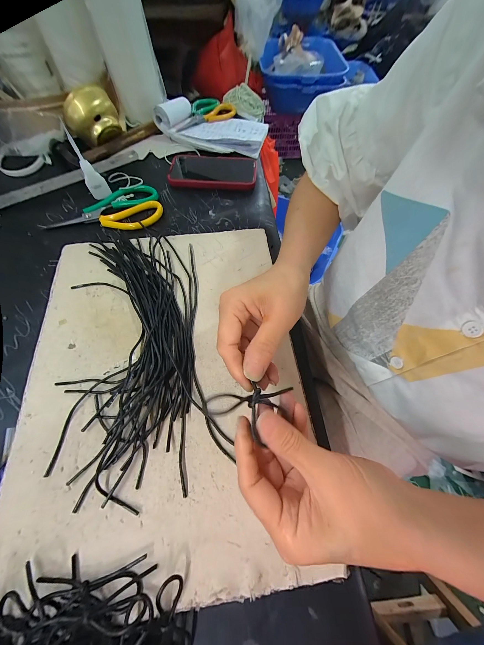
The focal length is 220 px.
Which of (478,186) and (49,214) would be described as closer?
(478,186)

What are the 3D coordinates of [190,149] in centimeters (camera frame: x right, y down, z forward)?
(-11.1, -37.4, 46.8)

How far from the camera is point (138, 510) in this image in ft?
0.62

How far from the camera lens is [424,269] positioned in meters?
0.19

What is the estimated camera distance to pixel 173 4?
1.18 m

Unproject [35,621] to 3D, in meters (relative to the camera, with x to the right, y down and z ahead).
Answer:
(-0.146, 0.211, 0.152)

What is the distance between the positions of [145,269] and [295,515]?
0.30 metres

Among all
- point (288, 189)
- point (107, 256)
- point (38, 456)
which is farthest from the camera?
point (288, 189)

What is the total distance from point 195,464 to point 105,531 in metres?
0.09

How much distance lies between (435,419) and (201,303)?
27.5 cm

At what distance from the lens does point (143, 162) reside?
442 mm

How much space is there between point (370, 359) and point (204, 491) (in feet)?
0.73

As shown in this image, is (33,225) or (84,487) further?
(33,225)

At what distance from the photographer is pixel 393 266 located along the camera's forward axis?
20.9 centimetres

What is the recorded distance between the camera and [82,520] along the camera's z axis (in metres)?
0.19

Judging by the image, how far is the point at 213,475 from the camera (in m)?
0.20

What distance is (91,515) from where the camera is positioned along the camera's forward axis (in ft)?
0.62

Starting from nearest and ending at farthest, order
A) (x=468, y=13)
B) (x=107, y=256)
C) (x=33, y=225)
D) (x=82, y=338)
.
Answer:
(x=468, y=13), (x=82, y=338), (x=107, y=256), (x=33, y=225)

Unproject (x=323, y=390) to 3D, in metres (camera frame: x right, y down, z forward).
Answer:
(0.142, 0.119, 0.377)

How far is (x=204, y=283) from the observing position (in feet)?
0.97

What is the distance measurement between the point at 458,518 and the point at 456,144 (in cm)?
24.9

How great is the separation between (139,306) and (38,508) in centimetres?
20.5

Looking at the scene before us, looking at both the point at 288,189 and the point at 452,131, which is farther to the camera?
the point at 288,189
